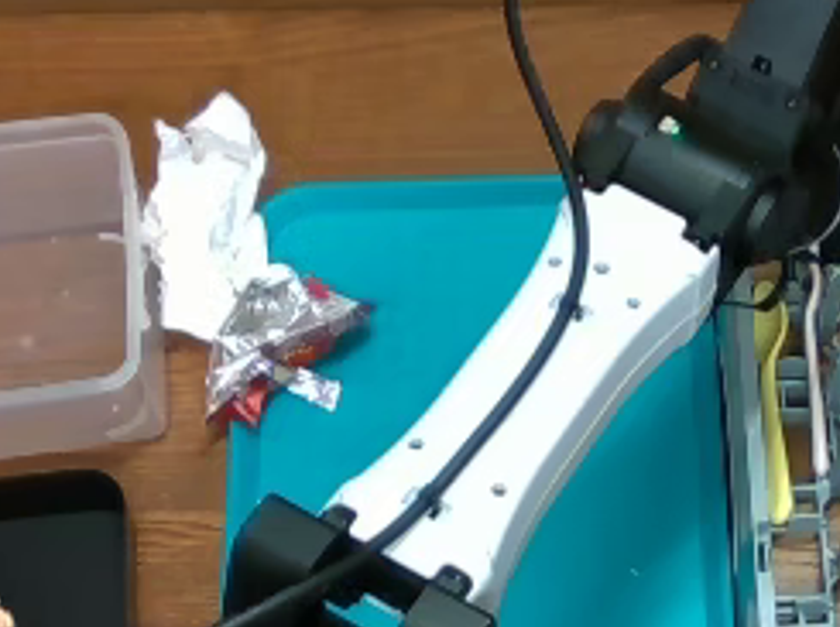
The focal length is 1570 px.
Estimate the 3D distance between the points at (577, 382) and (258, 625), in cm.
13.9
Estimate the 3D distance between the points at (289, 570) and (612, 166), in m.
0.20
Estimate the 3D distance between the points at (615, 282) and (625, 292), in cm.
0.5
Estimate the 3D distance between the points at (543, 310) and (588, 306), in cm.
1.6
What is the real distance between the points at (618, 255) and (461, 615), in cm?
15.5
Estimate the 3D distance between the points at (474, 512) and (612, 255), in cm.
11.7
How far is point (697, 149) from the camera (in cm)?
60.3
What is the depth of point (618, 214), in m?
0.59
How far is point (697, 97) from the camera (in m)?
0.65
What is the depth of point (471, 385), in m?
0.56
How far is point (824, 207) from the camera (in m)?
0.72
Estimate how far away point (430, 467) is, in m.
0.54
